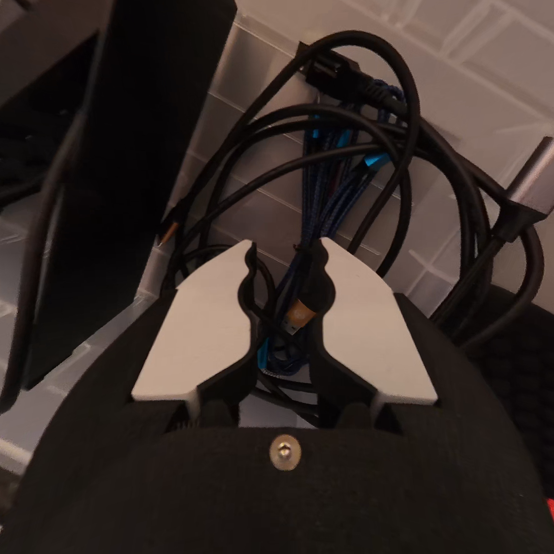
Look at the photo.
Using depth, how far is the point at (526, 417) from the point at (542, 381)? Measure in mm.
Approximately 29 mm.
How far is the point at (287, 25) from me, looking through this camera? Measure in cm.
Around 13.1 cm.
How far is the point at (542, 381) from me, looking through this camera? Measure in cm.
Roughly 16.4 cm.
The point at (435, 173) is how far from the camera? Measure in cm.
I'd estimate 14.6 cm.
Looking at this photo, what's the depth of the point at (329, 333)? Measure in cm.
7.9 cm.
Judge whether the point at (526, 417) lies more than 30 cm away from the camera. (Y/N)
N
